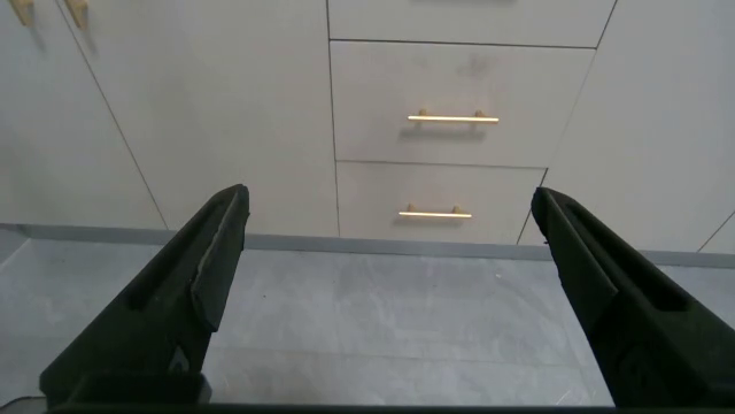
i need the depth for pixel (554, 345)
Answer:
30.5 in
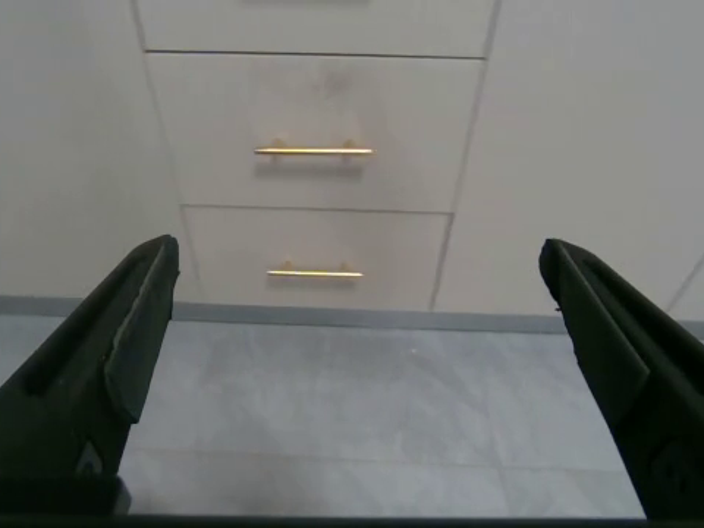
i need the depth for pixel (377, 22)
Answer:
21.7 in
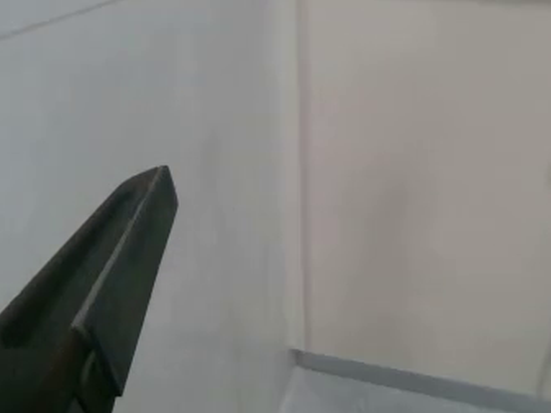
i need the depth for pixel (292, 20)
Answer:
26.5 in
